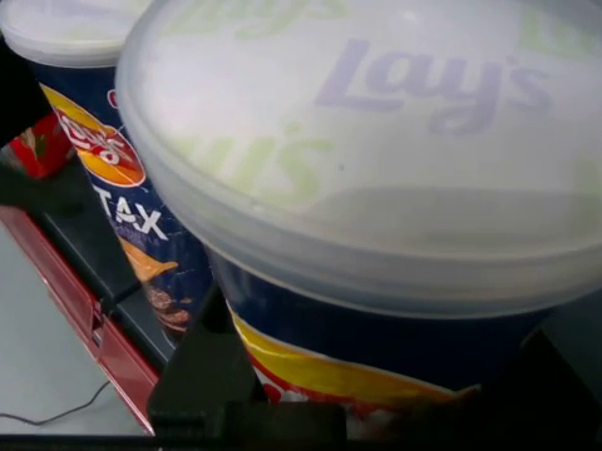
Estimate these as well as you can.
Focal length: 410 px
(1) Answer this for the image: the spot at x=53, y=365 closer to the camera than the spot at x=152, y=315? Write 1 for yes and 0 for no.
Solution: 0
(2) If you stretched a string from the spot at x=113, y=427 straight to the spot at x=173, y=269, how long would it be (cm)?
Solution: 112.1
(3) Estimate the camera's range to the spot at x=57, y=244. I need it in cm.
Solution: 34.8
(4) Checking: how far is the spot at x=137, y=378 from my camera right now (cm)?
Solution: 27.2
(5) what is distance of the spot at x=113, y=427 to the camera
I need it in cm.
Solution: 109.6
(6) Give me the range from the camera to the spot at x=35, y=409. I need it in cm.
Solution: 113.1
